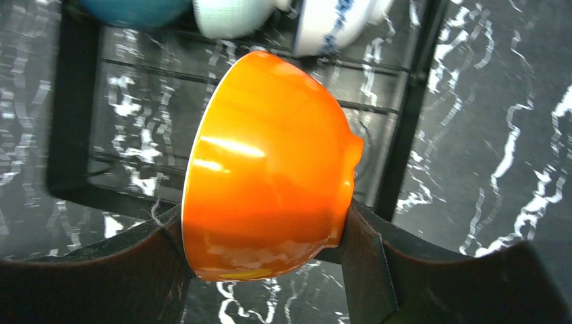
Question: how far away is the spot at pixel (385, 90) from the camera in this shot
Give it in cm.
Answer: 27.4

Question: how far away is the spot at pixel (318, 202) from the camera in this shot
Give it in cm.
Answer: 10.9

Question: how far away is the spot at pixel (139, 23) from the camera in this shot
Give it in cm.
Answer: 21.7

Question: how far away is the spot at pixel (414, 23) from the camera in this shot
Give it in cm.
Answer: 26.3

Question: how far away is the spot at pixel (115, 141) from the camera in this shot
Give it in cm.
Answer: 30.8

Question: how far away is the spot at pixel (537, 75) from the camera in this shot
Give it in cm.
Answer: 25.9

